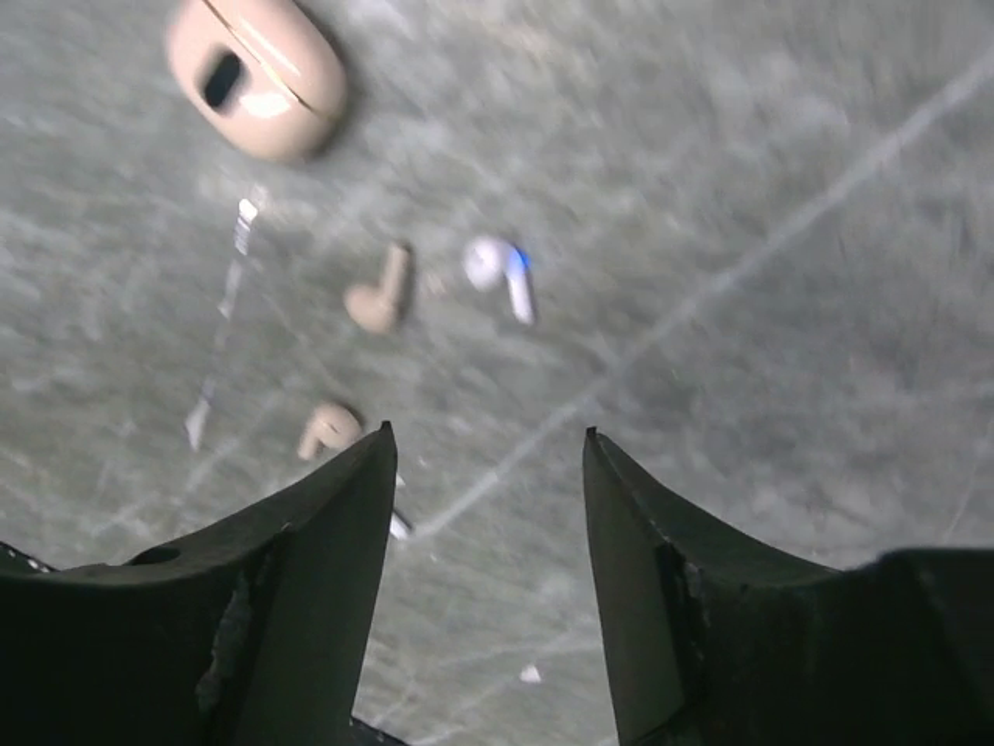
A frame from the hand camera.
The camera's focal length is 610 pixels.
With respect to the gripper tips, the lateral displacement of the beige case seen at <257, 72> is 7.0 centimetres to the left.
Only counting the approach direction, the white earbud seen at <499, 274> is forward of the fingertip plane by 7.4 centimetres.
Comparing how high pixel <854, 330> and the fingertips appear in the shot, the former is higher.
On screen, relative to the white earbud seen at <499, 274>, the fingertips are lower.
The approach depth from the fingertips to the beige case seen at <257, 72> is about 10.0 centimetres.
